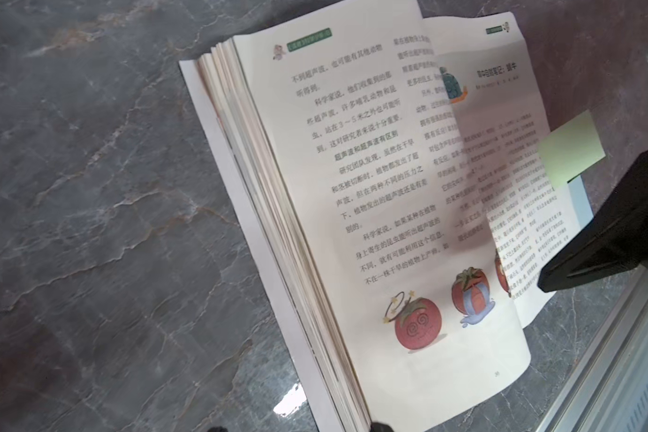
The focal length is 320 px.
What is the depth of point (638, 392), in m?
0.37
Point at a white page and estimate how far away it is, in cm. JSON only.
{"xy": [420, 386], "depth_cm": 22.4}
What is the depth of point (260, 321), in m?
0.20
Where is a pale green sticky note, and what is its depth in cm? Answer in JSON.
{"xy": [567, 159], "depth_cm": 34.9}
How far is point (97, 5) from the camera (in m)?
0.17
